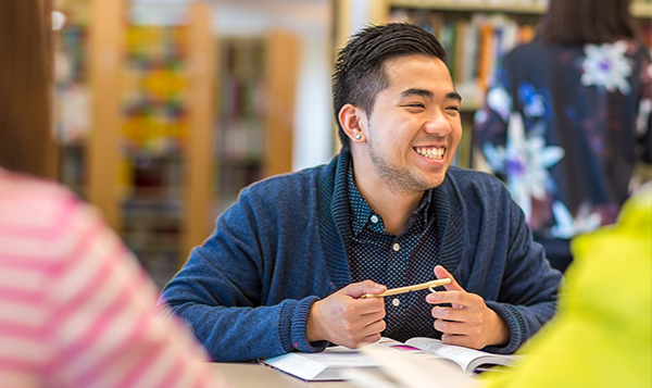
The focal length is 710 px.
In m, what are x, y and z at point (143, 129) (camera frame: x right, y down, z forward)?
(-1.27, -0.45, 4.95)

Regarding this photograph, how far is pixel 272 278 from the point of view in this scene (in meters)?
1.42

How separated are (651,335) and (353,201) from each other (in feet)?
3.21

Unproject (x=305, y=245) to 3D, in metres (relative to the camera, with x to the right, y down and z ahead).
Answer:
(-0.04, 0.10, 1.42)

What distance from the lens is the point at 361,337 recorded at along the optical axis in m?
1.17

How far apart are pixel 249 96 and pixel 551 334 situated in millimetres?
4854

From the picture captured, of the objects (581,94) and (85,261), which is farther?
(581,94)

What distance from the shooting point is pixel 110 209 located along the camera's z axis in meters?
4.89

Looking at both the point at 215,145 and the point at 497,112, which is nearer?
the point at 497,112

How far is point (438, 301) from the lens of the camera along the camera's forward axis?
3.85ft

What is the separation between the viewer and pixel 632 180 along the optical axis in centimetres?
253

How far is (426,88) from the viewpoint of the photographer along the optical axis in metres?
1.45

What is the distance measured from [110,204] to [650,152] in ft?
12.0

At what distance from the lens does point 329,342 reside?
1.28 metres

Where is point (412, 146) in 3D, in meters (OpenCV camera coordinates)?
(0.18, -0.10, 1.47)

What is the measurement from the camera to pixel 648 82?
221cm

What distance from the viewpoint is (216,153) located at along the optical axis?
5258 mm

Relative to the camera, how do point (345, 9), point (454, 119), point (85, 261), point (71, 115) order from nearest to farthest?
point (85, 261), point (454, 119), point (345, 9), point (71, 115)

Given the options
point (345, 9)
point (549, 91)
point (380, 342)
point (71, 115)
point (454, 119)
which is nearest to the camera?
point (380, 342)

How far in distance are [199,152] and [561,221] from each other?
10.6 ft

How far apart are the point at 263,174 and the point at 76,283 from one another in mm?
4876

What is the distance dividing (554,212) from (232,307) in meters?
1.23

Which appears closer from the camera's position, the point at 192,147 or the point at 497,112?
the point at 497,112
